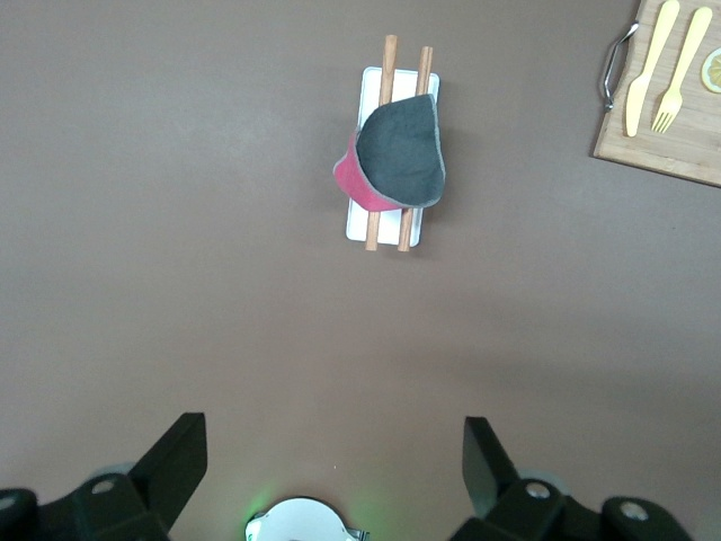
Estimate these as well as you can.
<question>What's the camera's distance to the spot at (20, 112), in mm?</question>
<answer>636 mm</answer>
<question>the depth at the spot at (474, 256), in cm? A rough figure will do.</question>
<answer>65 cm</answer>
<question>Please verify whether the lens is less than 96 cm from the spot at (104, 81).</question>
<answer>yes</answer>
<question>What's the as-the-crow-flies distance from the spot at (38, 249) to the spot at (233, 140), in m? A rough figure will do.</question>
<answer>0.35 m</answer>
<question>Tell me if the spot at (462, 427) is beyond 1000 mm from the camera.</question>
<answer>no</answer>
